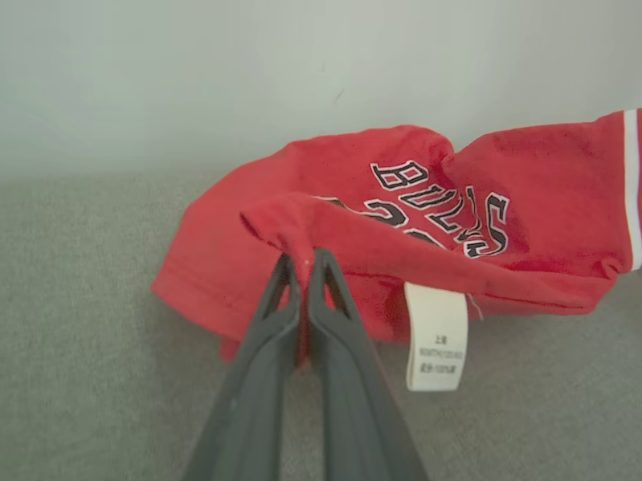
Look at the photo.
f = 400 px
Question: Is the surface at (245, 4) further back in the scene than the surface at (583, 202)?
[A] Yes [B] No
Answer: A

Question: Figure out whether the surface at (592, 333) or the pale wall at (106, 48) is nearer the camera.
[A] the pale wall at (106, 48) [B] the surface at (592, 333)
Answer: B

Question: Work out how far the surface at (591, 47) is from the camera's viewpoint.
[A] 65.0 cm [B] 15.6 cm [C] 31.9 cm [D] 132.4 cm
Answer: A

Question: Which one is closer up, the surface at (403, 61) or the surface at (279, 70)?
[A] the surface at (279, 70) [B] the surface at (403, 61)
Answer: A

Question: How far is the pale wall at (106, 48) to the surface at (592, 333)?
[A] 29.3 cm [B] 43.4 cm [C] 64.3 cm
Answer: B

